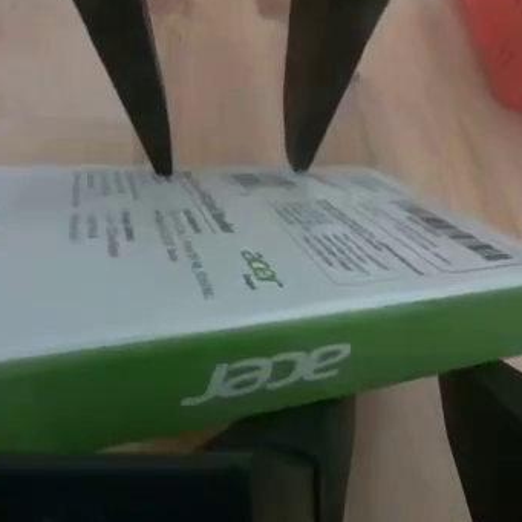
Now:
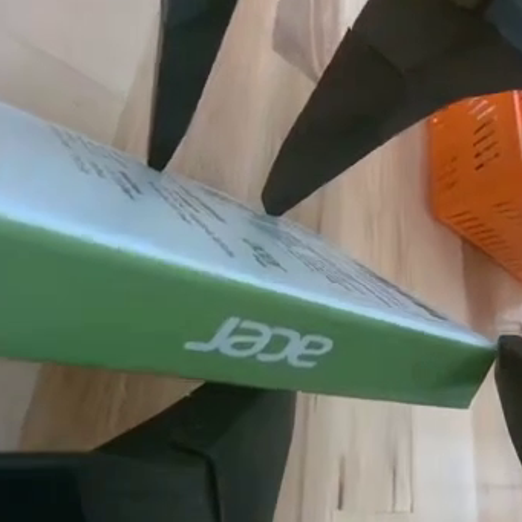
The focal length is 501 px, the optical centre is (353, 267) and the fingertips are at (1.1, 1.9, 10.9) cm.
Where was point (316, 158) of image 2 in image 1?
[311, 84]
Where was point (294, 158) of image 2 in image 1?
[296, 100]
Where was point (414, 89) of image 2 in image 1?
out of view
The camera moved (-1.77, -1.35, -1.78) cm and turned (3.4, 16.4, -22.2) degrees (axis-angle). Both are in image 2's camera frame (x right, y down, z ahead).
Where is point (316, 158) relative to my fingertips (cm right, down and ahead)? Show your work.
In image 1: (311, 84)
Lens distortion: small
With the camera's turn undone = (311, 84) rotated by (-3.4, -16.4, 22.2) degrees = (236, 79)
Parallax in x = 236 - 316 = -80 px
Pixels from centre = 236 - 353 = -117 px
Depth = (focal length * move right - pixels from centre * move ahead) / parallax = (501 * (-1.77) - (-117) * (-1.78)) / (-80) = (-886.77 - 208.26) / (-80) = -1095.03 / (-80) = 13.7 cm
Right of the camera = (x - centre x) * depth / focal length = (316 - 353) * 13.7 / 501 = -1.0 cm
Down from the camera = (y - centre y) * depth / focal length = (158 - 267) * 13.7 / 501 = -3.0 cm
Offset = (right, down, depth) - fingertips = (-1.0, -3.0, 13.7) - (1.1, 1.9, 10.9) = (-2.1, -4.9, 2.8) cm
Would the fingertips close on that exact spot? no
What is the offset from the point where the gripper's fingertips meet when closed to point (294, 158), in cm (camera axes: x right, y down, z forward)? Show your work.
In image 1: (296, 100)
Lens distortion: small
With the camera's turn undone = (296, 100) rotated by (-3.4, -16.4, 22.2) degrees = (215, 86)
Parallax in x = 215 - 294 = -79 px
Pixels from centre = 215 - 353 = -138 px
Depth = (focal length * move right - pixels from centre * move ahead) / parallax = (501 * (-1.77) - (-138) * (-1.78)) / (-79) = (-886.77 - 245.64) / (-79) = -1132.41 / (-79) = 14.3 cm
Right of the camera = (x - centre x) * depth / focal length = (294 - 353) * 14.3 / 501 = -1.7 cm
Down from the camera = (y - centre y) * depth / focal length = (158 - 267) * 14.3 / 501 = -3.1 cm
Offset = (right, down, depth) - fingertips = (-1.7, -3.1, 14.3) - (1.1, 1.9, 10.9) = (-2.8, -5.0, 3.4) cm
Would the fingertips close on that exact spot? no
